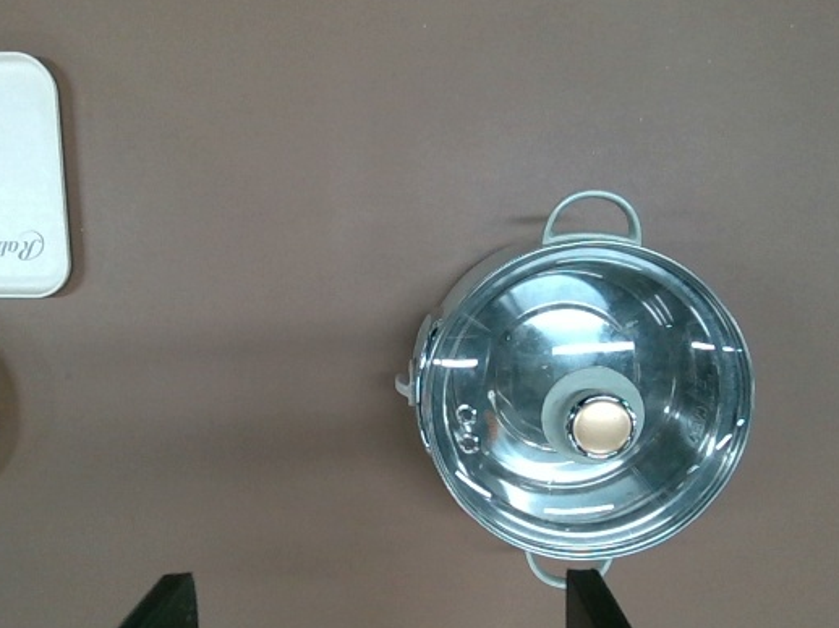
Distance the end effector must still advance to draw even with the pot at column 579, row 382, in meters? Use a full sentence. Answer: Ignoring sideways offset, the pot at column 579, row 382 is ahead of the fingertips along the gripper's pointing direction by 0.260 meters.
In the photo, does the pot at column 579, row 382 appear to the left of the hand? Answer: no
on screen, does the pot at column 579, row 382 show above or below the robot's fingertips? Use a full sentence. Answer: The pot at column 579, row 382 appears above the robot's fingertips in the image.
